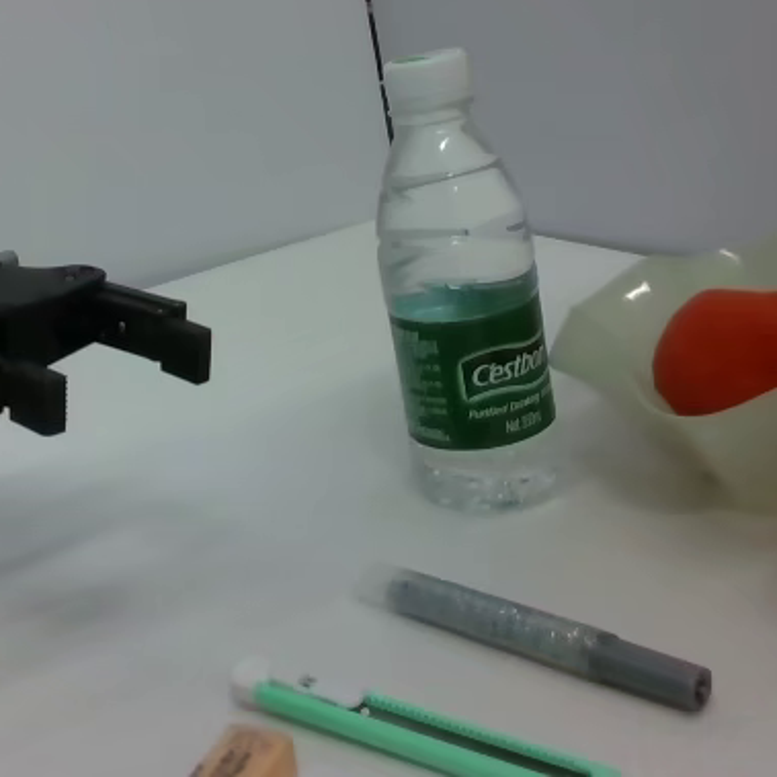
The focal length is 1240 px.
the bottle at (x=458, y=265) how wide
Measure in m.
0.057
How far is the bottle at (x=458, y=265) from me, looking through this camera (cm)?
46.1
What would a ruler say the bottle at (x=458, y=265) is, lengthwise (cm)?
17.7
